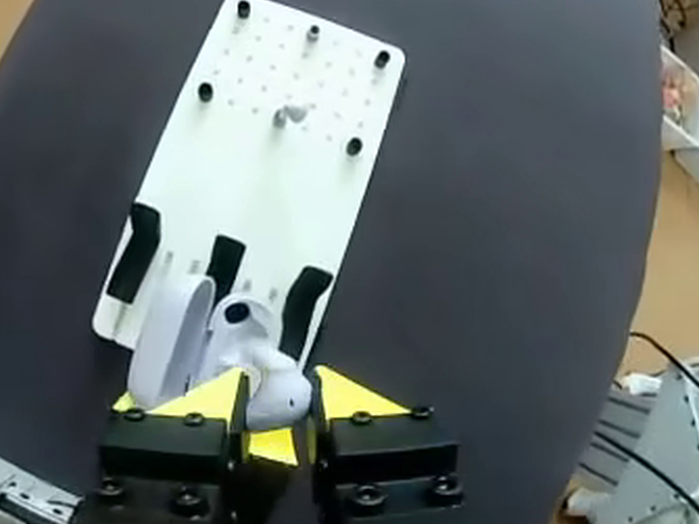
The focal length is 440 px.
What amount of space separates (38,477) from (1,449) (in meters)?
0.042

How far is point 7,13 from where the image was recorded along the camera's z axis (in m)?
0.864

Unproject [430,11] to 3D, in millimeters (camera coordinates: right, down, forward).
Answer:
(82, -229, 360)

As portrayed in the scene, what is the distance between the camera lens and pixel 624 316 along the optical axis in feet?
1.336

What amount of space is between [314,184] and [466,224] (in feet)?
0.434

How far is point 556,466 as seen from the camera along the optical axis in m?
0.386

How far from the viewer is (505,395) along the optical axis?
0.370m

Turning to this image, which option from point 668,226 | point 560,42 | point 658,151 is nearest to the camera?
point 560,42

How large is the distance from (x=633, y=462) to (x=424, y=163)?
1.779ft

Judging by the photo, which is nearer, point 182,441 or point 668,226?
point 182,441

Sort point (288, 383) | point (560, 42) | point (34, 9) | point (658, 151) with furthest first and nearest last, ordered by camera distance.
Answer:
point (658, 151)
point (560, 42)
point (34, 9)
point (288, 383)

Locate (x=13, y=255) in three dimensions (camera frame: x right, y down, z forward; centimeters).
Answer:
(-26.4, 0.2, 27.7)

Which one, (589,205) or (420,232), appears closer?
(420,232)

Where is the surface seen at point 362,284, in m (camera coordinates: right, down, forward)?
(0.010, 0.018, 0.340)

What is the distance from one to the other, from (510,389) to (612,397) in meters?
0.399

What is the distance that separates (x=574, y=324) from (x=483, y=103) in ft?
0.744

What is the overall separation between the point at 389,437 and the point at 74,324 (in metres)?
0.298

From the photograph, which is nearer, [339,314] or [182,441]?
[182,441]

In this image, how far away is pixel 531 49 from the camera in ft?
1.263

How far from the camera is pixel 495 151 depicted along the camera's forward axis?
37.0cm

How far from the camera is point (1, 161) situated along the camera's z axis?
274mm

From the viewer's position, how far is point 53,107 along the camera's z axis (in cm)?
28.4

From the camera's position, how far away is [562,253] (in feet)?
1.266
